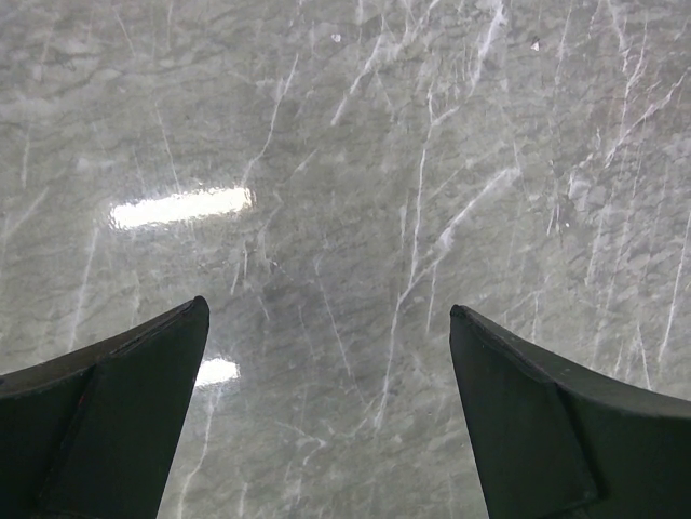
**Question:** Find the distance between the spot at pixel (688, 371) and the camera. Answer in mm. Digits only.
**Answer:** 423

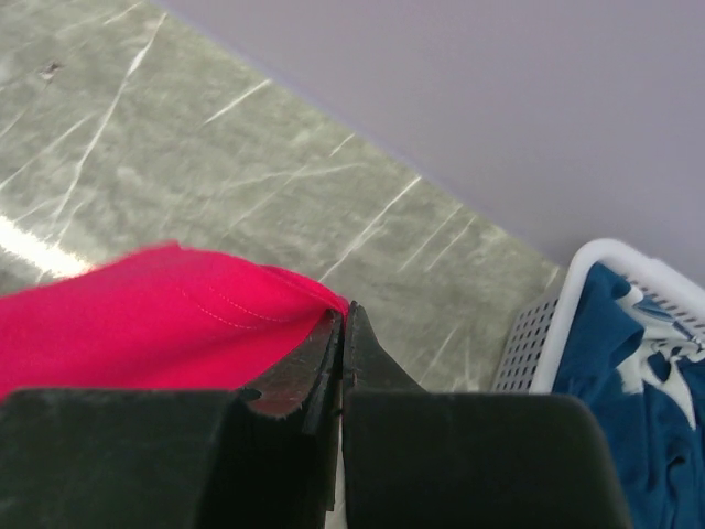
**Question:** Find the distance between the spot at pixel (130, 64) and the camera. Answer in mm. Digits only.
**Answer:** 321

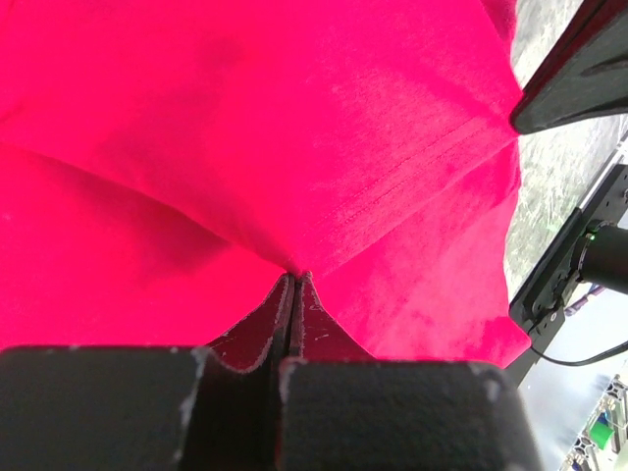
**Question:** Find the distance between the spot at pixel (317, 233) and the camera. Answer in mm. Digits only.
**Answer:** 160

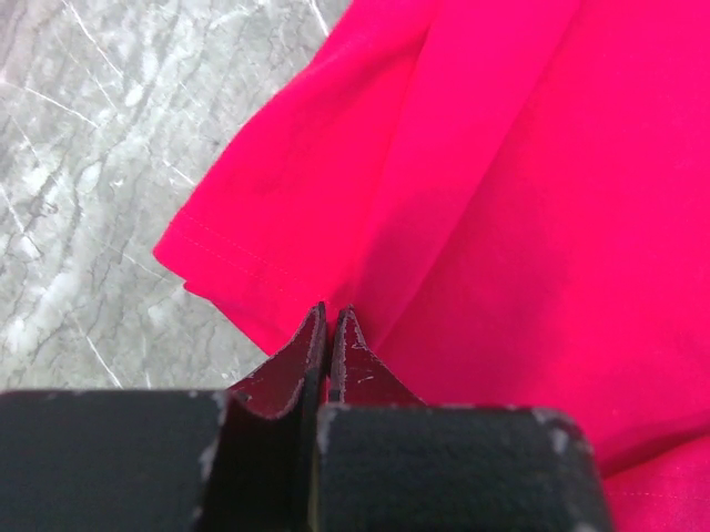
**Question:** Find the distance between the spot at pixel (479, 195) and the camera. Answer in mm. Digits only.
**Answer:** 162

